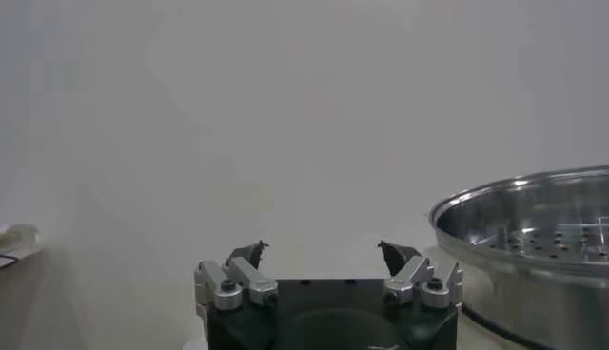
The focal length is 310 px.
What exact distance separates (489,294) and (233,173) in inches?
18.87

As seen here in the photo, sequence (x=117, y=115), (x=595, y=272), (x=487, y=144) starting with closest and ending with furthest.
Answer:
(x=595, y=272)
(x=117, y=115)
(x=487, y=144)

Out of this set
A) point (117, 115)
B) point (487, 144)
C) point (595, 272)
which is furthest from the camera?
point (487, 144)

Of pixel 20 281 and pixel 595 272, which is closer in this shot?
pixel 595 272

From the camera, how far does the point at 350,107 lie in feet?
2.027

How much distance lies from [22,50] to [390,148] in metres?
0.705

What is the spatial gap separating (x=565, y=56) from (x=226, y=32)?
0.682m

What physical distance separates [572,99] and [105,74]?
3.049 ft

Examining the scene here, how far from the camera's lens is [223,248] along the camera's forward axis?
0.635m

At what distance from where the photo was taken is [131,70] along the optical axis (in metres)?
0.578

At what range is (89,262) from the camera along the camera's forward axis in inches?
24.31

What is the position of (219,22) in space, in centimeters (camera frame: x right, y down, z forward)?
(-16.2, -28.7, 58.1)

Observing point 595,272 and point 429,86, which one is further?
point 429,86

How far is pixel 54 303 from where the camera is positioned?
2.046ft

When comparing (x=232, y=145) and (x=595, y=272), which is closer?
(x=595, y=272)

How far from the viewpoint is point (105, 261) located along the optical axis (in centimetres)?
61.9

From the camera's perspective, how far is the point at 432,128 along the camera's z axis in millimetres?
634

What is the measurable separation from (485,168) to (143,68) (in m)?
0.709

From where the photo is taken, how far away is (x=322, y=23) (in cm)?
59.6

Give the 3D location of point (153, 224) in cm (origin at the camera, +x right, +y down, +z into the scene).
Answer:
(-30.2, 9.6, 61.8)

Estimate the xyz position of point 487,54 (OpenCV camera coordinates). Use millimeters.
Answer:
(365, -244, 624)

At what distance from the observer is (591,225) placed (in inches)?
14.78

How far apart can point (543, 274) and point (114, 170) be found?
66.0 centimetres
